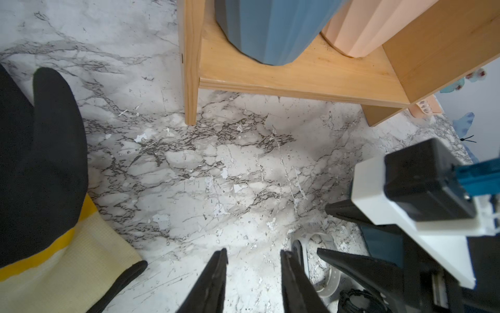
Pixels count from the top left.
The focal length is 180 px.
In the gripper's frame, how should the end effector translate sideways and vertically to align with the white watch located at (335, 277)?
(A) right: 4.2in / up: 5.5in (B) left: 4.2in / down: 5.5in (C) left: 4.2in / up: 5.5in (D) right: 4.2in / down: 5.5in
(D)

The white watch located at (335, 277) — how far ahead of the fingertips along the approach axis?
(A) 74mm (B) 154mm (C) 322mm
(A)

